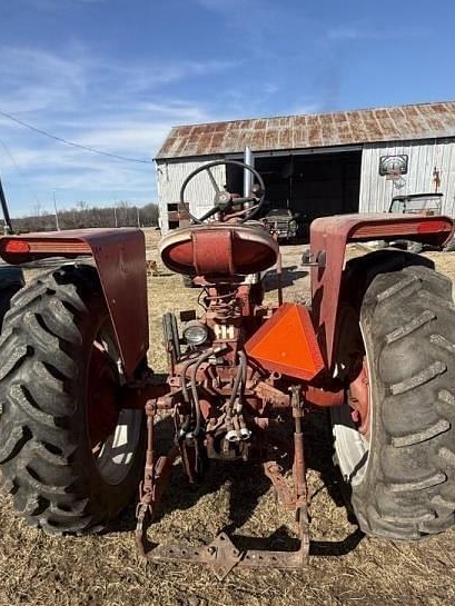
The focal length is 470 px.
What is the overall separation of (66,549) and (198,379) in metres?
1.06

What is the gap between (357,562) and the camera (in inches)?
80.1

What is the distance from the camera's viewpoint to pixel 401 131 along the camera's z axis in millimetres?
17179

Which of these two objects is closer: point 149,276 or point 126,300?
point 126,300

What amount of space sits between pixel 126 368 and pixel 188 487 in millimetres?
854

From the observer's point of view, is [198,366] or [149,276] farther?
[149,276]

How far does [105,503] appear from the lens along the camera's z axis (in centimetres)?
207

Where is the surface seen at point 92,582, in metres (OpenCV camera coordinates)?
(-0.60, 1.24, 1.98)

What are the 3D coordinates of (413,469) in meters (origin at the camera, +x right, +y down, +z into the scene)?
(0.70, 0.63, 1.74)

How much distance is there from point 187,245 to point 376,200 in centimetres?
1665

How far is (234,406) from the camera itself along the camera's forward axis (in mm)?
2164

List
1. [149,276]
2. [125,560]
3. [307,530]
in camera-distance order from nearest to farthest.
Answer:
[307,530] < [125,560] < [149,276]

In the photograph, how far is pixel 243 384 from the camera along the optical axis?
2.19 meters

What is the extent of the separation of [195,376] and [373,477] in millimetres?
896

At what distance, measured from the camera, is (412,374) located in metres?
1.75

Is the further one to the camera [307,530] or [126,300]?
[126,300]

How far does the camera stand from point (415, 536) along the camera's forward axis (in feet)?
5.83

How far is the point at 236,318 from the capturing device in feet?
7.91

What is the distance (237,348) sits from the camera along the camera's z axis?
238 cm

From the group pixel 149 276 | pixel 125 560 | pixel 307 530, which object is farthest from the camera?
pixel 149 276

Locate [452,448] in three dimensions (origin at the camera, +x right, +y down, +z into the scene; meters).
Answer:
(0.83, 0.54, 1.73)

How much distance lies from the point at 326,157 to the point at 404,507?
23.9 meters

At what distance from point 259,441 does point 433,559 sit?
3.07 feet
